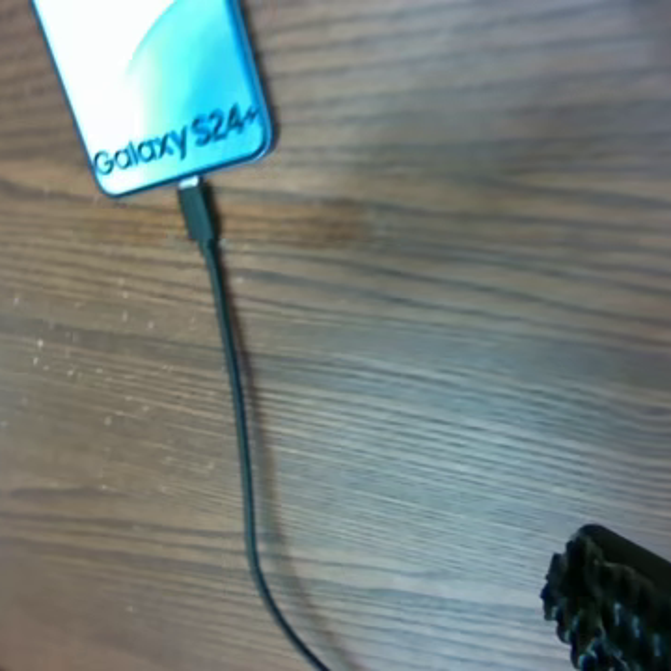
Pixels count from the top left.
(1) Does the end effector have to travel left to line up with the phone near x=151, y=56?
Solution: yep
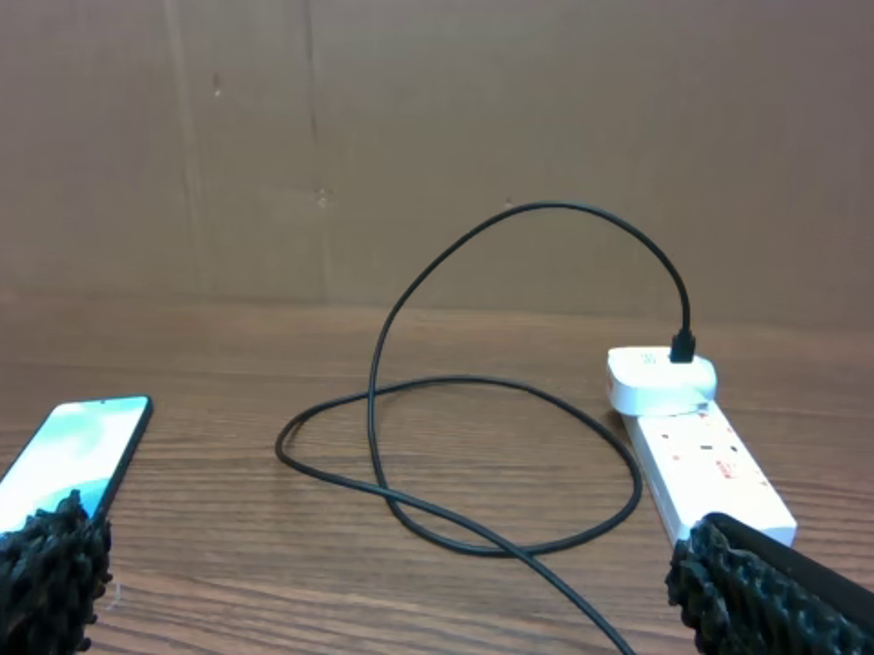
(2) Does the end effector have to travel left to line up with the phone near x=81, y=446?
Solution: yep
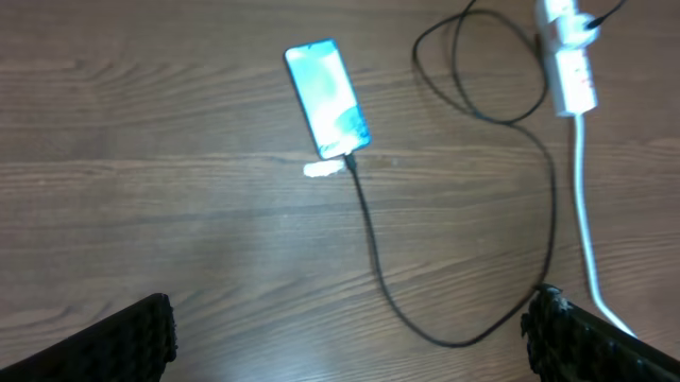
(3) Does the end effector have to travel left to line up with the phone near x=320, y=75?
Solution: yep
